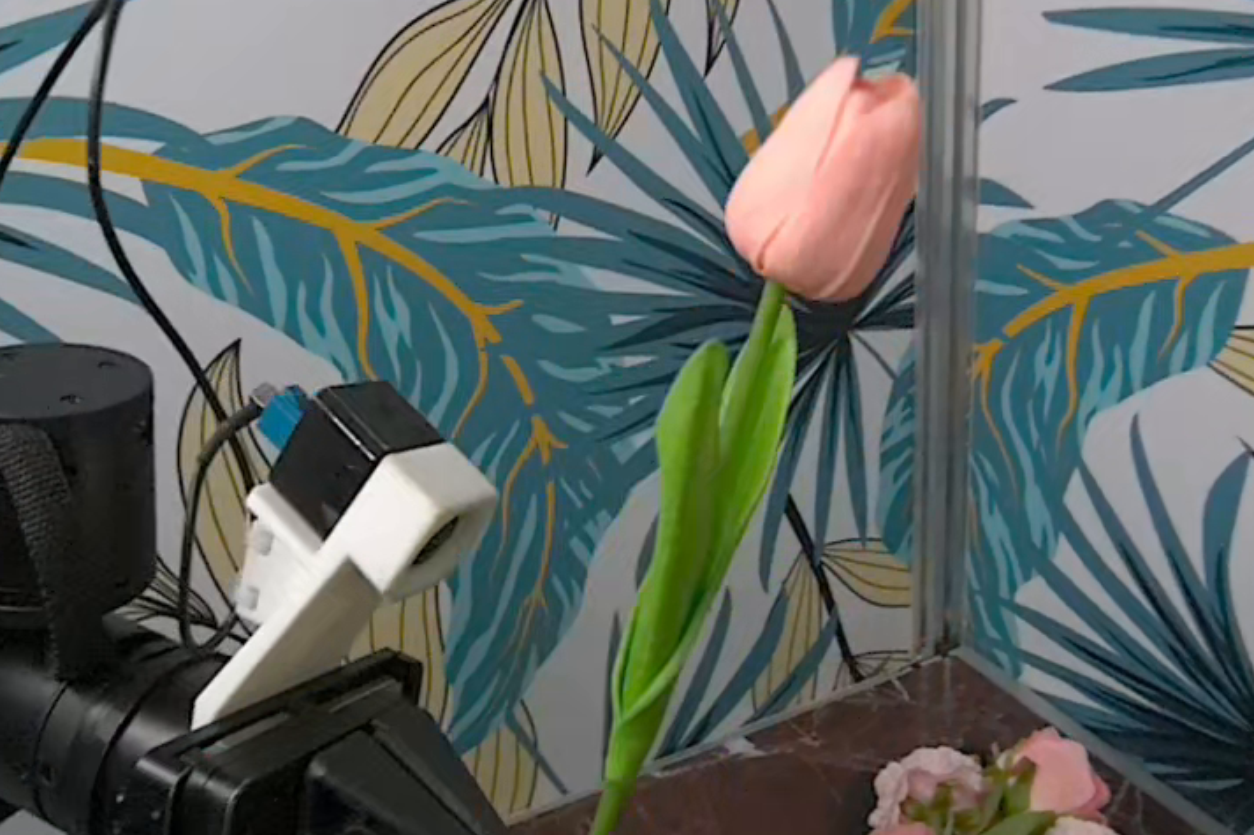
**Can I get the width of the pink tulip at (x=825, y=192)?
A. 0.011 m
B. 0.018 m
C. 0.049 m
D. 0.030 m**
D

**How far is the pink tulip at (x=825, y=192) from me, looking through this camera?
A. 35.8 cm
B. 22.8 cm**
B

